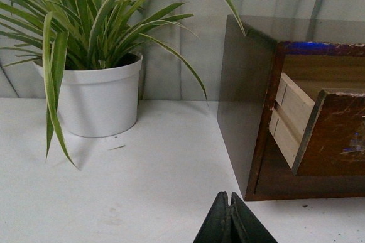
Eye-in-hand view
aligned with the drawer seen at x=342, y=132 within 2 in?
No

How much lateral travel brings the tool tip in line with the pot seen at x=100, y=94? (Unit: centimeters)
Left by 17.2 cm

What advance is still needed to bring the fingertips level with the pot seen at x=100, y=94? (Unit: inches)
12.8 in

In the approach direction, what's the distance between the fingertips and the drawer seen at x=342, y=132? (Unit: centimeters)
9.4 cm

